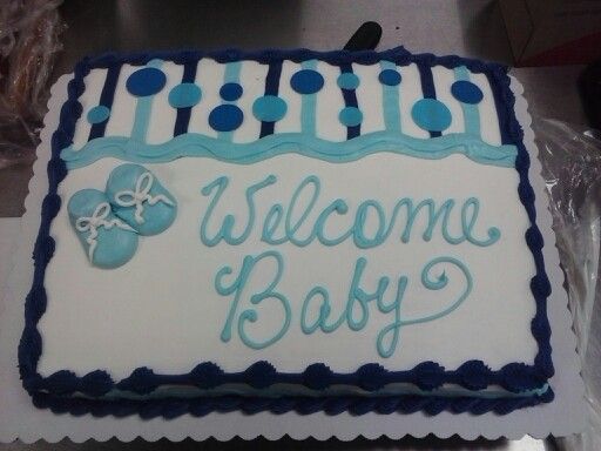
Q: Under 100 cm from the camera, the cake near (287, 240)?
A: Yes.
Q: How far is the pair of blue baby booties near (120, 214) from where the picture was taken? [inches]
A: About 23.9 in.
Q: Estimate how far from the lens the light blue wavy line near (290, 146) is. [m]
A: About 0.634 m.
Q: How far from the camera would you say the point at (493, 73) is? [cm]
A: About 68.2 cm.
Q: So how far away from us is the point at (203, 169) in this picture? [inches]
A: About 24.8 in.
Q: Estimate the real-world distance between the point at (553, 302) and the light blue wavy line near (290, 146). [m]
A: About 0.221 m.
